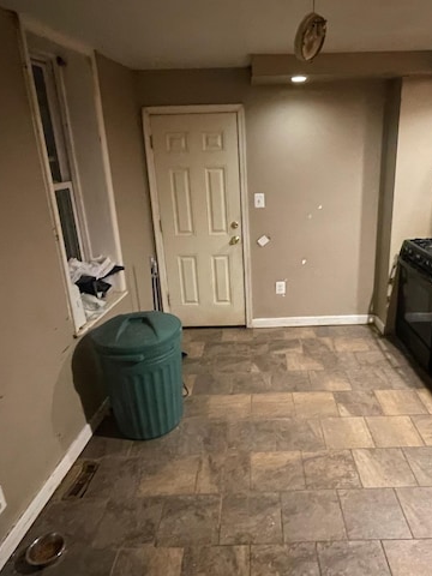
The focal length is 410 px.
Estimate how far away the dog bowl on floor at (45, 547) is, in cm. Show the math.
Opposite edges: (25, 559), (65, 541)
True size ~ 19.3 cm
Size in pixels = sqrt((65 - 25)**2 + (559 - 541)**2) = 44 px
Distance = focal length * true size / size in pixels = 410 * 19.3 / 44 = 179.8 cm
